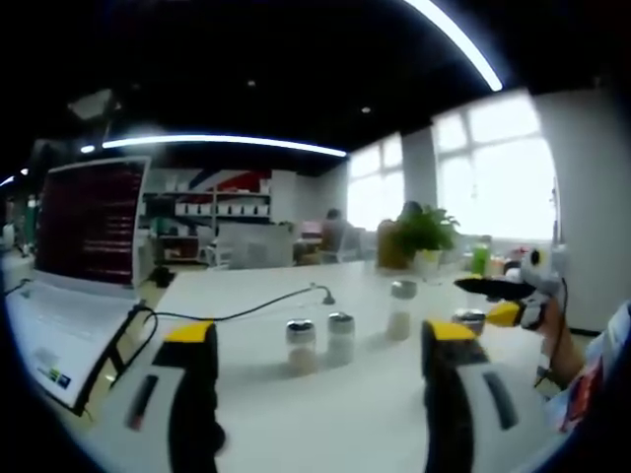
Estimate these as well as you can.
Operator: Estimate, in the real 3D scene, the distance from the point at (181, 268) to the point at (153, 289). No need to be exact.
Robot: 1.3 metres
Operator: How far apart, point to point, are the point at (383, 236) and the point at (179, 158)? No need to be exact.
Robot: 5.2 metres
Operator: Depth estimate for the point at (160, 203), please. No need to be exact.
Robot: 3.7 metres
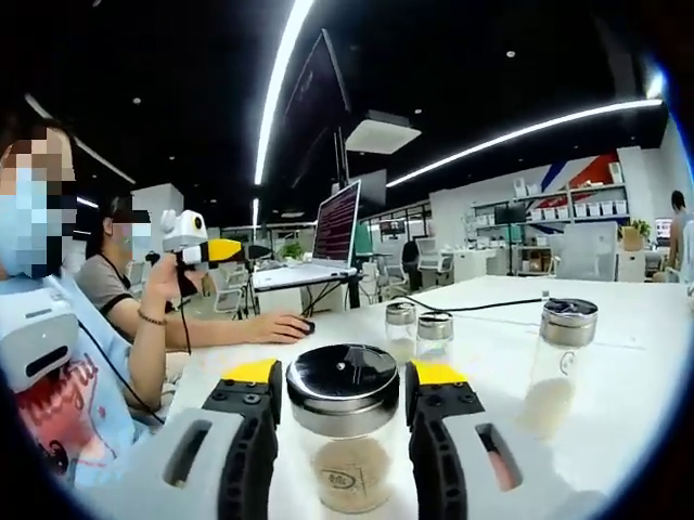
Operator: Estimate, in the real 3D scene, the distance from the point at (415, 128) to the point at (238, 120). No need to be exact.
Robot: 2.5 metres
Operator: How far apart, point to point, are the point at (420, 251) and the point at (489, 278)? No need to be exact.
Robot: 3.0 metres
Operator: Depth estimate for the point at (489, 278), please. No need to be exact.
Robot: 0.9 metres
